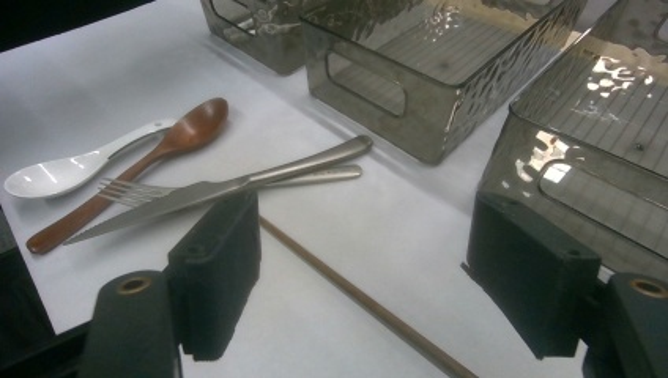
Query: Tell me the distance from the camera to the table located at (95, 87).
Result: It's 36.0 centimetres away.
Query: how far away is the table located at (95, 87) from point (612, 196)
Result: It comes to 48.2 centimetres.
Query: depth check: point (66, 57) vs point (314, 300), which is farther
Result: Point (66, 57) is more distant.
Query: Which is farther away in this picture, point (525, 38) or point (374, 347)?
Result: Point (525, 38), it's more distant.
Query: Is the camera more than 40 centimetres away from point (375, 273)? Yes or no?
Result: no
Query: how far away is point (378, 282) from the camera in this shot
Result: That's 21.7 centimetres.
